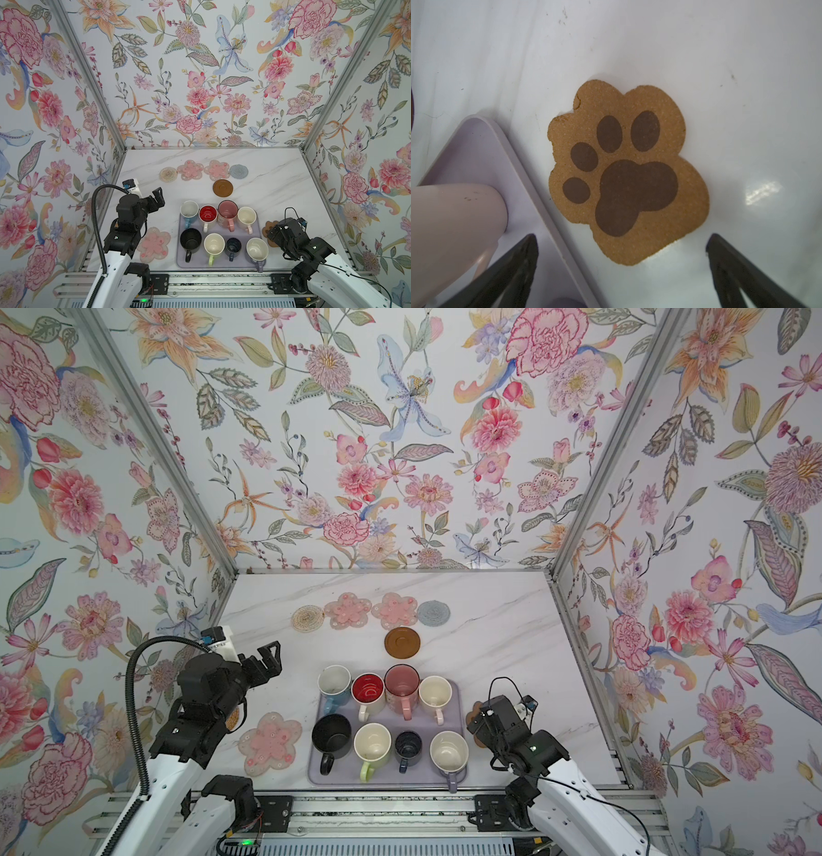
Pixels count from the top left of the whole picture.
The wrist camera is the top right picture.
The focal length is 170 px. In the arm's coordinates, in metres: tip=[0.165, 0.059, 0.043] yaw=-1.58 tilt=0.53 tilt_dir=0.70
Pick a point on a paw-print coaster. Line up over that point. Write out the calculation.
Paw-print coaster: pixel (628, 173)
Where the gripper would land: (634, 216)
Error right in the picture ≈ -0.004 m
Error up in the picture ≈ 0.029 m
Picture right, in the arm's axes = (cos(yaw), sin(yaw)) = (cos(-1.58), sin(-1.58)) = (-0.009, -1.000)
Picture up, in the arm's axes = (-sin(yaw), cos(yaw)) = (1.000, -0.009)
Move = error right × picture right + error up × picture up = -0.004 × (-0.009, -1.000) + 0.029 × (1.000, -0.009) = (0.029, 0.004) m
Goal = tip + move = (0.165, 0.059) + (0.029, 0.004) = (0.194, 0.063) m
Length of the move = √(0.029² + 0.004²) = 0.029 m
Lined up before the move (within 0.02 m)? 0.029 ≥ 0.02, so no
